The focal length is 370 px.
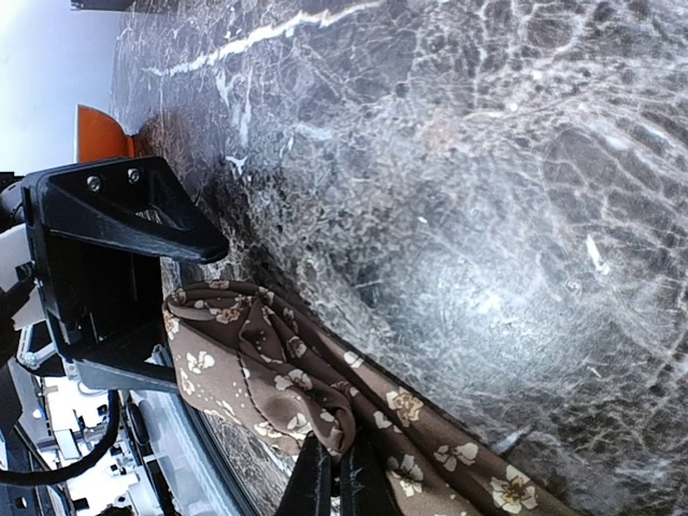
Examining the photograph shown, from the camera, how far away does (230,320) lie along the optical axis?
10.8 centimetres

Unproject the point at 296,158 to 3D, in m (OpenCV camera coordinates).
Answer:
(-0.011, -0.029, 0.103)

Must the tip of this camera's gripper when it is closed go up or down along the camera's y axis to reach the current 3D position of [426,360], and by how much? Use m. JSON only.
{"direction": "up", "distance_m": 0.030}

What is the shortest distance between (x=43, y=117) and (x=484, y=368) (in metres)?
0.676

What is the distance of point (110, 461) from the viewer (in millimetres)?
2605

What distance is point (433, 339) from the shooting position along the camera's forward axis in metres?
0.074

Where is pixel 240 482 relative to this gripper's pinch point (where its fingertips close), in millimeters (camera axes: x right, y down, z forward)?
(-59, 88, 103)

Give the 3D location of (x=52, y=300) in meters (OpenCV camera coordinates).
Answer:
(-0.128, 0.019, 0.133)

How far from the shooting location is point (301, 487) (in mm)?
65

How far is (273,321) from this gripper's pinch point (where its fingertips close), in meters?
0.041

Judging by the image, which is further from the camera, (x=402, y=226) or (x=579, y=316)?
(x=402, y=226)

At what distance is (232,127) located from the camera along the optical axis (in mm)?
133

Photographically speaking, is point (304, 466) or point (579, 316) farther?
point (304, 466)

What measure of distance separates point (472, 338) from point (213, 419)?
199 millimetres

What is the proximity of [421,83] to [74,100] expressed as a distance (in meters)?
0.627

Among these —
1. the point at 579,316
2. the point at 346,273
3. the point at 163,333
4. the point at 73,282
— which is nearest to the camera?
the point at 579,316

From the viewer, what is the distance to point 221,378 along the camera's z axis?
0.328ft

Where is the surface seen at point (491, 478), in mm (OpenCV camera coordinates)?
(33, 47, 63)

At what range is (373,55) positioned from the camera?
75 millimetres

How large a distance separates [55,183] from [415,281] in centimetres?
13.5

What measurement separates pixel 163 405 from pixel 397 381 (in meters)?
0.334

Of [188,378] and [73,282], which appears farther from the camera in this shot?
[73,282]

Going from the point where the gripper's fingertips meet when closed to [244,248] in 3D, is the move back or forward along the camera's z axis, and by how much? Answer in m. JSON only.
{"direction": "forward", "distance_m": 0.043}

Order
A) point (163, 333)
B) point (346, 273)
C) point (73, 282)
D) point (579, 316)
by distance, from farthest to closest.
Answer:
point (163, 333)
point (73, 282)
point (346, 273)
point (579, 316)

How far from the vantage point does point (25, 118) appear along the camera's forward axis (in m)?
0.421

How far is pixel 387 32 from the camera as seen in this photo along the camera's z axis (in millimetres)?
71

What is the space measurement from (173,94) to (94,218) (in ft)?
0.367
